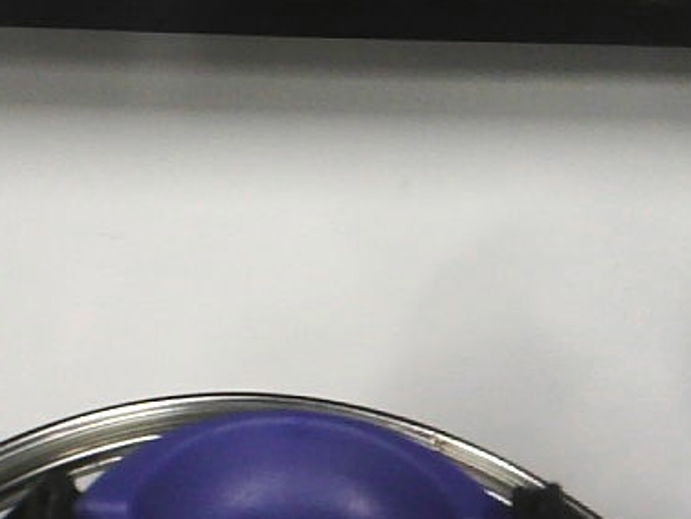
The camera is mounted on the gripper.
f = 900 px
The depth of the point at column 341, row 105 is 37.6 cm.
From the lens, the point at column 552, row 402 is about 45.4 cm away.
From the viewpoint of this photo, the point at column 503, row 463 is 18.9 cm away.
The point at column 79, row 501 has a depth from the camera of 10.6 cm.
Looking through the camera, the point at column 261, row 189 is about 38.9 cm away.
